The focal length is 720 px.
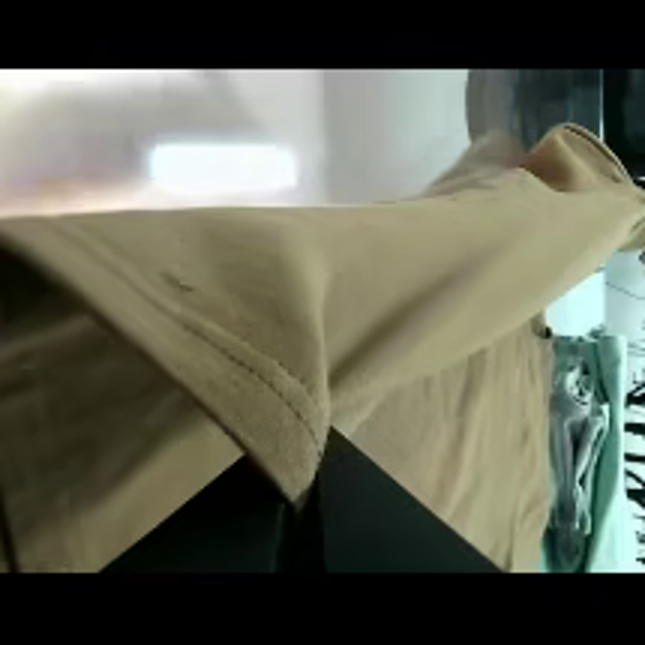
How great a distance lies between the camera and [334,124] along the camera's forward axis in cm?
32.7

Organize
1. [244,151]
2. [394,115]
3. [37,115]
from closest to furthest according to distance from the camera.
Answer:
1. [37,115]
2. [244,151]
3. [394,115]

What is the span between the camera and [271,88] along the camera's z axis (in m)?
0.282

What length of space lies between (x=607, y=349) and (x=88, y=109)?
850mm

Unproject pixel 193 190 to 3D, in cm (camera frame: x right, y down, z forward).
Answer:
(-4.4, -4.5, 24.4)

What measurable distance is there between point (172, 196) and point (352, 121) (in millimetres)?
135

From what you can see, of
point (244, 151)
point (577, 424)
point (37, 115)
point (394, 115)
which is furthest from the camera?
point (577, 424)

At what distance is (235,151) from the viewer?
0.863ft

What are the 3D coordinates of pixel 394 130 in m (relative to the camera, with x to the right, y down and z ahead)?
(0.038, -0.102, 0.384)

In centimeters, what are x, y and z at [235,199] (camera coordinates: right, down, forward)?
(-3.2, -4.5, 26.4)

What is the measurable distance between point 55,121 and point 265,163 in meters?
0.100

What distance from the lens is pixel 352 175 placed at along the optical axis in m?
0.345

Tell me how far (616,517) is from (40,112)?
36.11 inches

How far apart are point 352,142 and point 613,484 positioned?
74.0 centimetres

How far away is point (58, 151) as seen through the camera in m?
0.196

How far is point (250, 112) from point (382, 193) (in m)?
0.120

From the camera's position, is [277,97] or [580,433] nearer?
[277,97]

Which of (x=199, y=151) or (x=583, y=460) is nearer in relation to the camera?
(x=199, y=151)

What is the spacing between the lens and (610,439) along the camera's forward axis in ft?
3.052

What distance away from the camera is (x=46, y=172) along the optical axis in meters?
0.193

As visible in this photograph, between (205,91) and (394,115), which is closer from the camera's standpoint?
(205,91)

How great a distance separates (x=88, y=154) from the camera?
0.205 metres

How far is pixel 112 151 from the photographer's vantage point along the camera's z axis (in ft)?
0.696
